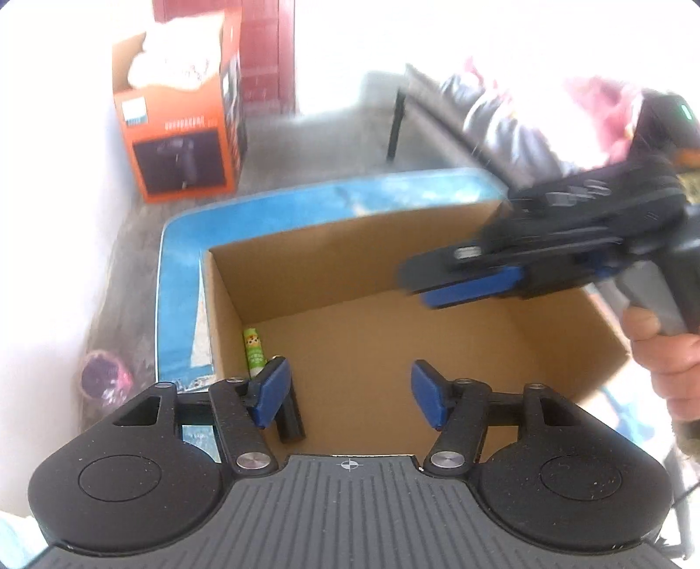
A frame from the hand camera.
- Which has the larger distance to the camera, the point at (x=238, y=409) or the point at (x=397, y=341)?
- The point at (x=397, y=341), by depth.
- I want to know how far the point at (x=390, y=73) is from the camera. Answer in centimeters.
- Close to 164.0 centimeters.
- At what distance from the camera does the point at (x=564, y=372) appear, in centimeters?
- It's about 27.6 centimeters away.
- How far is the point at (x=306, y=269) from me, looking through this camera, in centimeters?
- That's 29.1 centimeters.
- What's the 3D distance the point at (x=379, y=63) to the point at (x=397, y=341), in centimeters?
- Straight line: 185.7 centimeters.
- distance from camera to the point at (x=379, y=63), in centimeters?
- The camera is 157.7 centimeters from the point at (x=379, y=63).
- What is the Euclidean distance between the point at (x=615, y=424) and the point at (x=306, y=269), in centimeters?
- It's about 37.9 centimeters.
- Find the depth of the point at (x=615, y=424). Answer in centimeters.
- I'd say 25.9 centimeters.
